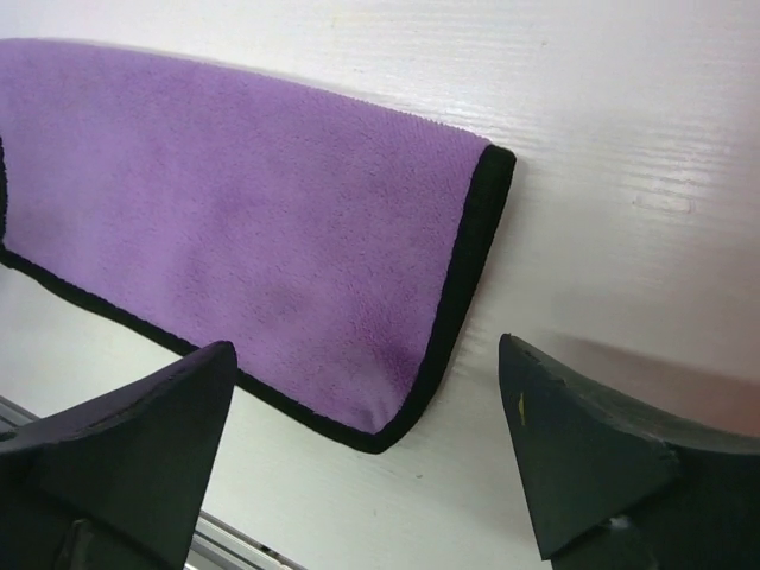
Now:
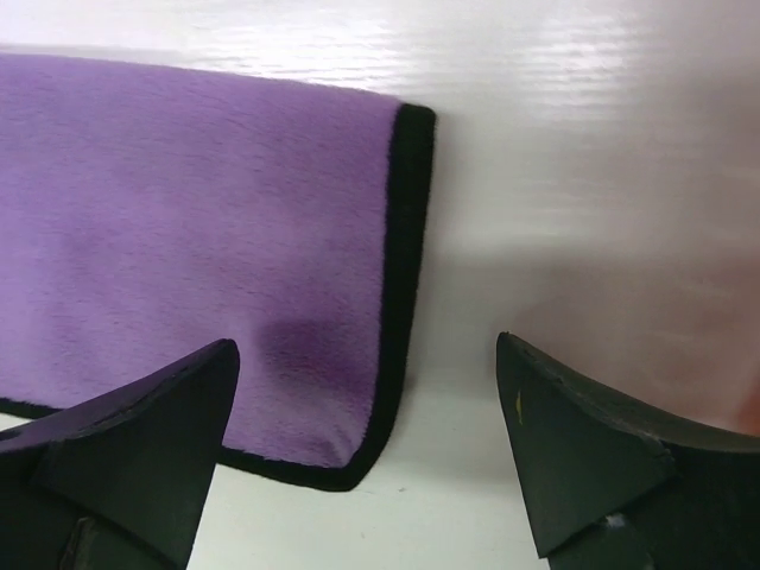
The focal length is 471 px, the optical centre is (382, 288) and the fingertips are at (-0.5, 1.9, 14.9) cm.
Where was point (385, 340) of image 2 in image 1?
[436, 330]
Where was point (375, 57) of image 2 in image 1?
[480, 111]
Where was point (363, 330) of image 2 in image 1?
[421, 318]
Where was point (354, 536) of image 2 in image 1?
[367, 510]
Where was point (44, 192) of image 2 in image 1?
[214, 165]
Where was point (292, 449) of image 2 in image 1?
[338, 410]
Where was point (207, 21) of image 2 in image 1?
[363, 66]
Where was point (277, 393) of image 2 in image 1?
[339, 357]
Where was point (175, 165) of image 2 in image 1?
[313, 160]
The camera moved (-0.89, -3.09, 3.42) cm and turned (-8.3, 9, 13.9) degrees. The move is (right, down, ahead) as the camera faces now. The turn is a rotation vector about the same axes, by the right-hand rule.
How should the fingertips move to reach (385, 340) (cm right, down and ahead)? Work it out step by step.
Same point in image 1: (436, 330)
Lens distortion: small
Without the rotation = (436, 330) rotated by (8.3, -9, -13.9) degrees = (363, 257)
Disparity in y = 257 − 340 = -83 px
Pixels from centre = 257 − 288 = -31 px
Depth = (focal length × move down − pixels from centre × move ahead) ÷ disparity = (471 × (-3.09) − (-31) × 3.42) ÷ (-83) = (-1455.39 − (-106.02)) ÷ (-83) = -1349.37 ÷ (-83) = 16.3 cm
Right of the camera = (x − centre x) × depth ÷ focal length = (385 − 382) × 16.3 ÷ 471 = 0.1 cm
Down from the camera = (y − centre y) × depth ÷ focal length = (340 − 288) × 16.3 ÷ 471 = 1.8 cm
Offset = (right, down, depth) − fingertips = (0.1, 1.8, 16.3) − (-0.5, 1.9, 14.9) = (0.6, -0.1, 1.4) cm
If I closed now, would that point be between the fingertips? maybe
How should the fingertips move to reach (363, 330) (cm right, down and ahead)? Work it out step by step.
Same point in image 1: (421, 318)
Lens distortion: small
Without the rotation = (421, 318) rotated by (8.3, -9, -13.9) degrees = (345, 249)
Disparity in y = 249 − 330 = -81 px
Pixels from centre = 249 − 288 = -39 px
Depth = (focal length × move down − pixels from centre × move ahead) ÷ disparity = (471 × (-3.09) − (-39) × 3.42) ÷ (-81) = (-1455.39 − (-133.38)) ÷ (-81) = -1322.01 ÷ (-81) = 16.3 cm
Right of the camera = (x − centre x) × depth ÷ focal length = (363 − 382) × 16.3 ÷ 471 = -0.7 cm
Down from the camera = (y − centre y) × depth ÷ focal length = (330 − 288) × 16.3 ÷ 471 = 1.5 cm
Offset = (right, down, depth) − fingertips = (-0.7, 1.5, 16.3) − (-0.5, 1.9, 14.9) = (-0.2, -0.4, 1.4) cm
If I closed now, would that point be between the fingertips? maybe
